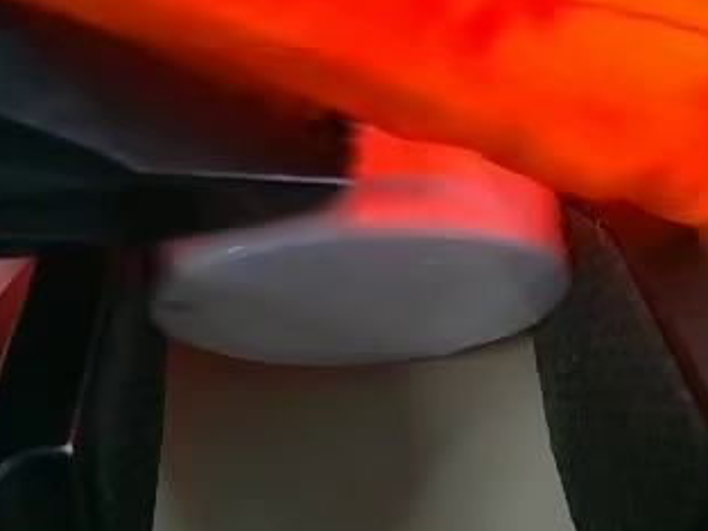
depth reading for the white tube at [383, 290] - 8.1 centimetres
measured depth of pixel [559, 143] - 6.6 centimetres
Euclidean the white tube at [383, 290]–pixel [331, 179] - 2.3 centimetres
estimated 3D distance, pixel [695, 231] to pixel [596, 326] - 1.1 centimetres
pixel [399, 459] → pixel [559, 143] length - 4.5 centimetres
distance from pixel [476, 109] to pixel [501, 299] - 2.8 centimetres
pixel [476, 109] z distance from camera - 6.2 centimetres
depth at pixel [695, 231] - 7.5 centimetres
